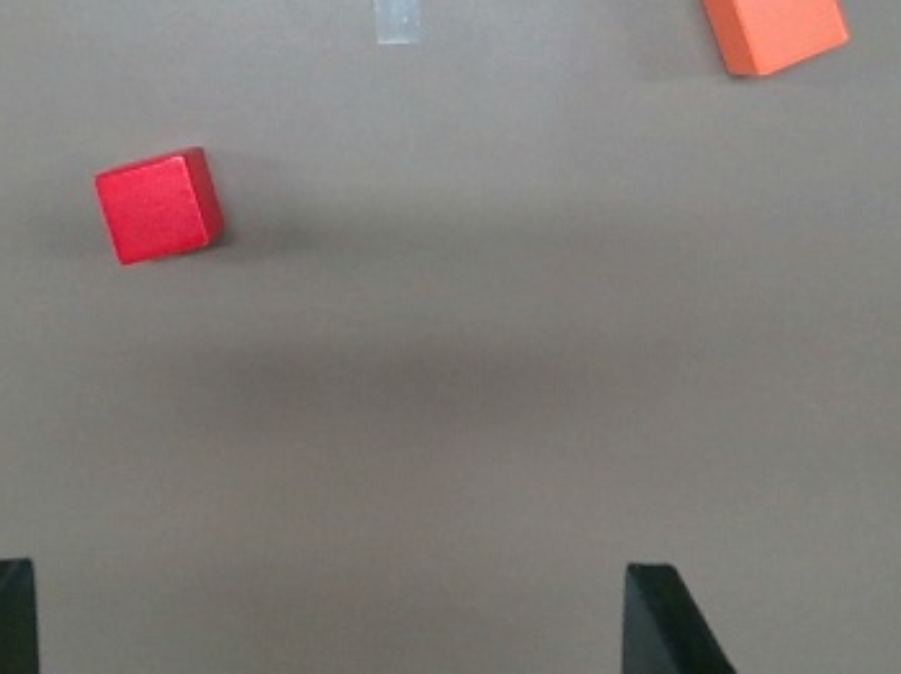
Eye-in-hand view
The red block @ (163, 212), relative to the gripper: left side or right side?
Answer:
Confirmed: left.
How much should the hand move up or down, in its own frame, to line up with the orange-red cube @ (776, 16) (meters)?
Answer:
Shift 0.129 m up.
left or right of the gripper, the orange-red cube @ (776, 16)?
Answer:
Right, judging by the image.
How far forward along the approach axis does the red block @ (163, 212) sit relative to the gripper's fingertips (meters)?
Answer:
Still 0.357 m.
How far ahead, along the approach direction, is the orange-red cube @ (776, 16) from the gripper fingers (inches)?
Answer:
About 13.9 in along the axis.
